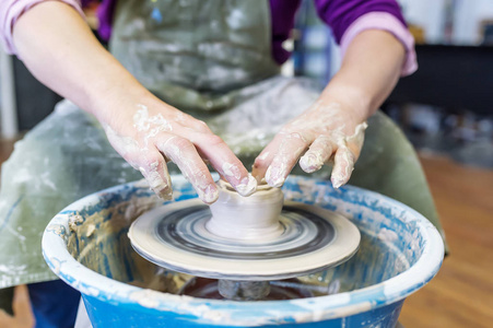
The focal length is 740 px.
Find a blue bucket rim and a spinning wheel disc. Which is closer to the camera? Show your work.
Blue bucket rim: at (232, 307), depth ≈ 82.3 cm
Spinning wheel disc: at (243, 258), depth ≈ 101.9 cm
Compare the depths: 82.3 < 101.9
Closer: blue bucket rim
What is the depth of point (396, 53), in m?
1.39
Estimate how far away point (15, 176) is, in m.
1.25
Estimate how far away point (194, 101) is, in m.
1.51
